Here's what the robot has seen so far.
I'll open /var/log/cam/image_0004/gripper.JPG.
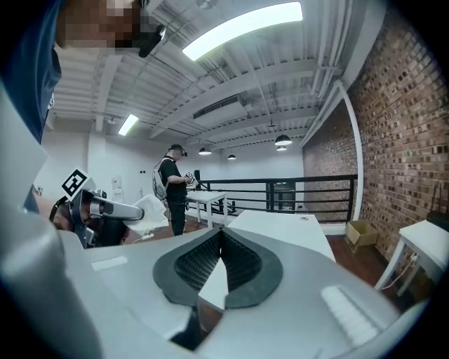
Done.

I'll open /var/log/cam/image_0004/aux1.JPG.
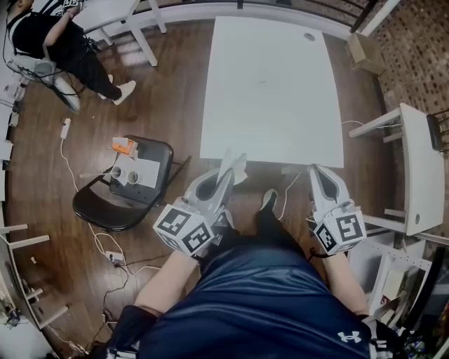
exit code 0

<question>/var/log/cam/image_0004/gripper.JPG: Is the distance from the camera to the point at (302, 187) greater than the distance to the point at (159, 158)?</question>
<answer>yes</answer>
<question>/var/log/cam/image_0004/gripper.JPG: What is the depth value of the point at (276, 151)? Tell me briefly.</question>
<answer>About 5.7 m.</answer>
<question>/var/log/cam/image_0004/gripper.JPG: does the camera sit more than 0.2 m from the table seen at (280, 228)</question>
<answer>yes</answer>
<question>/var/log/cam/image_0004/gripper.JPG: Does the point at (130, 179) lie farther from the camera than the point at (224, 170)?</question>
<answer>no</answer>
